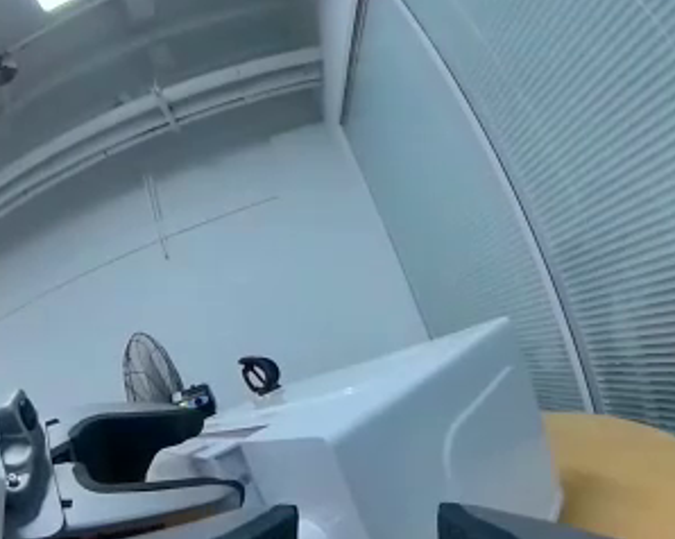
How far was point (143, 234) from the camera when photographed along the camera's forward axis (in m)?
2.20

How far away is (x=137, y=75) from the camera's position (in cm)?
218.7

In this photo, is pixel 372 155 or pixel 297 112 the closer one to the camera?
pixel 372 155

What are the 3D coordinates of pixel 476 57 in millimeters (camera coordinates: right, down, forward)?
(374, -606, 867)

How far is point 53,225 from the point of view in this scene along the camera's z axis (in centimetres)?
219.5

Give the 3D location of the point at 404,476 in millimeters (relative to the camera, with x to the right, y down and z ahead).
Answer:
(35, 111, 160)

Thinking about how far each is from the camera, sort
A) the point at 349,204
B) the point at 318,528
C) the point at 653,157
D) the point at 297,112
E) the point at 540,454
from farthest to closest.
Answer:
1. the point at 297,112
2. the point at 349,204
3. the point at 653,157
4. the point at 540,454
5. the point at 318,528

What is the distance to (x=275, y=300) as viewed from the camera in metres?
2.06

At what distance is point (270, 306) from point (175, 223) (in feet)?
2.92

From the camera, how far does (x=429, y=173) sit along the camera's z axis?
133.5 centimetres

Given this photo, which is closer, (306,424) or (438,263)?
(306,424)

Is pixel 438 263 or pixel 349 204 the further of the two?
pixel 349 204

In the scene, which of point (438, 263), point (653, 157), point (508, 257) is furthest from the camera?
point (438, 263)

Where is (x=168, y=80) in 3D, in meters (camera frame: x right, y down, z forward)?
(-1.171, -1.344, 2.203)

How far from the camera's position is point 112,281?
6.882ft

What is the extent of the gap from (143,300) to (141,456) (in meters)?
2.17

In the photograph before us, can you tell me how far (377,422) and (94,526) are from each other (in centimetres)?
15.4

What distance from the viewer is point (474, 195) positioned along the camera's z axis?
1087 millimetres

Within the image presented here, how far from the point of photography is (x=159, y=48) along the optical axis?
220.1cm

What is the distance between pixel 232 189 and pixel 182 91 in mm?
690

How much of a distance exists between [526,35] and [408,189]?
0.91m

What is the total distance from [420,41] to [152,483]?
1.34 m

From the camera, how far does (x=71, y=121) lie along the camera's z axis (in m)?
2.07
